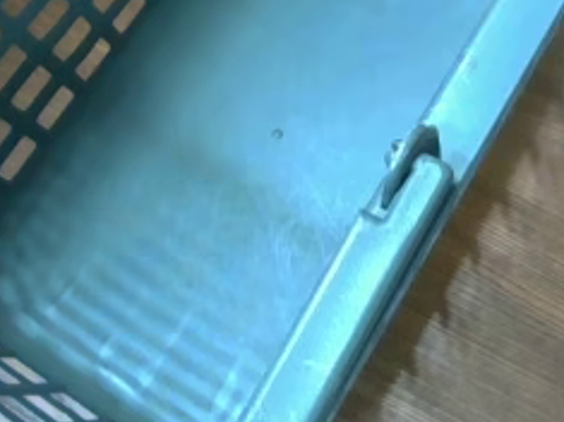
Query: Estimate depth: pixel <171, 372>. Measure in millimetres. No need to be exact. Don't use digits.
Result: four hundred fifty-one millimetres
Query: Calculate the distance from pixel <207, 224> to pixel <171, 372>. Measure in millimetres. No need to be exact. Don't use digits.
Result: eighty-five millimetres
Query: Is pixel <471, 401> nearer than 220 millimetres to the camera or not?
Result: no
